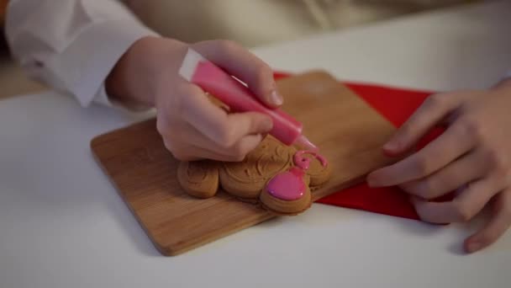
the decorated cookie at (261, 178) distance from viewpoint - 715 mm
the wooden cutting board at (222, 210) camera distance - 702 mm
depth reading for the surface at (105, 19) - 838 mm
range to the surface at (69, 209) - 717 mm
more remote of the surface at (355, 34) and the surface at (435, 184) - The surface at (355, 34)
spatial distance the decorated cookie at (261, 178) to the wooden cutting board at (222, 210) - 47 mm
